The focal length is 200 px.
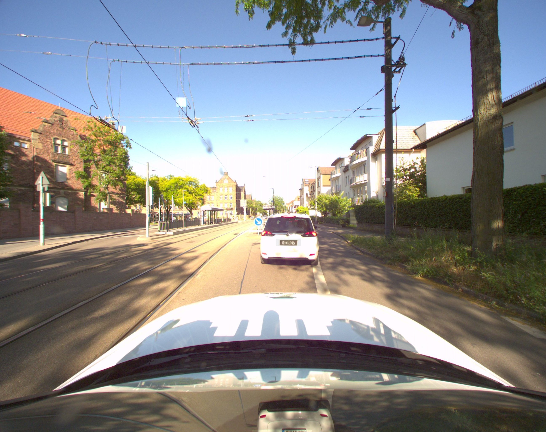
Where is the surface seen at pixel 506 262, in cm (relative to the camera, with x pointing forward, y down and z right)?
(426, 98, 478)

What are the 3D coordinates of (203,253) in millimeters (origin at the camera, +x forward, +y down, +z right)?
(8765, 1621, -3140)

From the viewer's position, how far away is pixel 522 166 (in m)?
10.6

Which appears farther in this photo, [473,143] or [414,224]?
[414,224]

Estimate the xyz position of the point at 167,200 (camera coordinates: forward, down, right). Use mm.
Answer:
(52373, -3734, -28020)

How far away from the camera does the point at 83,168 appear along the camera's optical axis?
99.4ft

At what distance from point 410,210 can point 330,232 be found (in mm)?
7850

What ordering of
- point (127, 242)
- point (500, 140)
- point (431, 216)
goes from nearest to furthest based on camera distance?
point (500, 140), point (431, 216), point (127, 242)

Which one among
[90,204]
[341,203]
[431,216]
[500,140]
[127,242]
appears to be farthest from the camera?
[90,204]

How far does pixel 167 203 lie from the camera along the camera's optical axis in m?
50.7

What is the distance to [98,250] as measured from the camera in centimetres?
986

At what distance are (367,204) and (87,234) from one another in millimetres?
25099

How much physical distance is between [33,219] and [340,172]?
119ft

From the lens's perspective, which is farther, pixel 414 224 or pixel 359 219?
pixel 359 219

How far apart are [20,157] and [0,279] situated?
36282 mm

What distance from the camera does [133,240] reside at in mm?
14056

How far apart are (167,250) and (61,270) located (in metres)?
3.68

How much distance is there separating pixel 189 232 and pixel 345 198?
20891 millimetres

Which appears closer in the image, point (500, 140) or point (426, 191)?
point (500, 140)

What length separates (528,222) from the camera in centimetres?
652

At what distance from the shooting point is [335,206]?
28055 millimetres

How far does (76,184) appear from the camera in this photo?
3211cm

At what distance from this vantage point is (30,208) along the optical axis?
15787 millimetres
